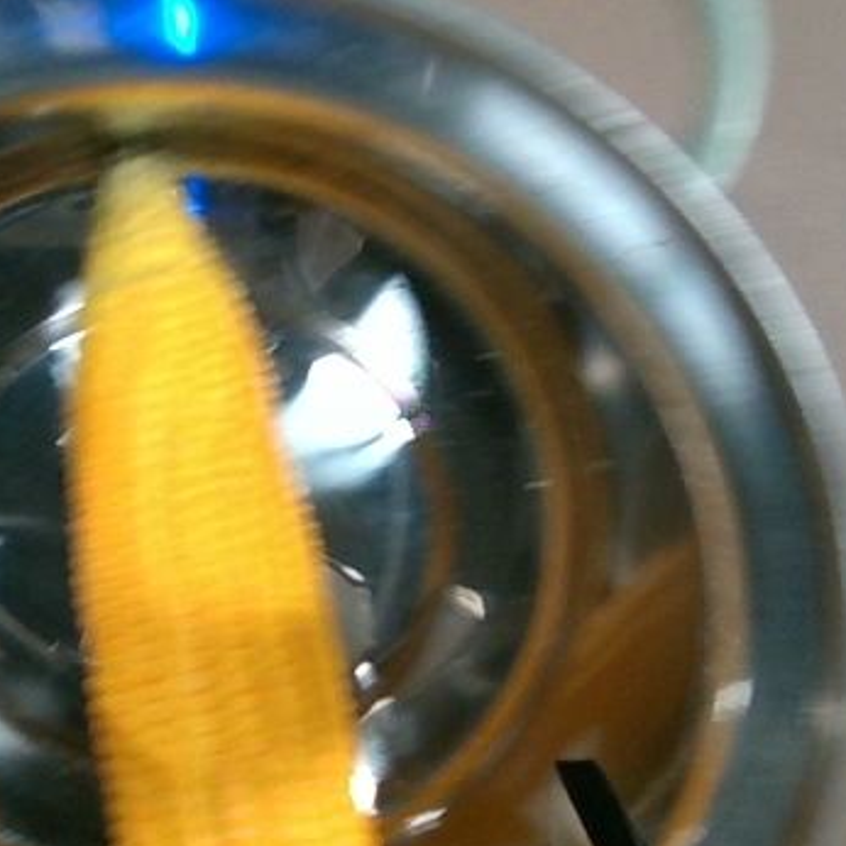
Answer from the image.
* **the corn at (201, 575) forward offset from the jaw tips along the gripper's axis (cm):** 3.4
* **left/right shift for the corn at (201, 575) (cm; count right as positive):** -1.7
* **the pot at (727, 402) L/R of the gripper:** right
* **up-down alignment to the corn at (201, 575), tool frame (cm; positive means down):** -2.6
